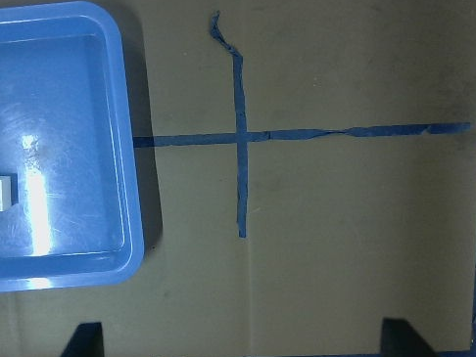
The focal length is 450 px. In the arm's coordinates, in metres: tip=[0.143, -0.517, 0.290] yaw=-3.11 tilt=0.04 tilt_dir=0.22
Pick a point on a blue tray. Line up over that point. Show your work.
Blue tray: pixel (15, 92)
Going straight down, the gripper lands at: (230, 194)
Offset right in the picture ≈ -0.209 m
Offset up in the picture ≈ 0.106 m
Picture right, in the arm's axes = (cos(yaw), sin(yaw)) = (cos(-3.11), sin(-3.11)) = (-1.000, -0.032)
Picture up, in the arm's axes = (-sin(yaw), cos(yaw)) = (0.032, -1.000)
Move = offset right · picture right + offset up · picture up = -0.209 · (-1.000, -0.032) + 0.106 · (0.032, -1.000) = (0.212, -0.099) m
Goal = tip + move = (0.143, -0.517) + (0.212, -0.099) = (0.355, -0.616) m
Distance to move = √(0.212² + (-0.099)²) = 0.234 m
Lined up to begin with (within 0.02 m)? 0.234 ≥ 0.02, so no
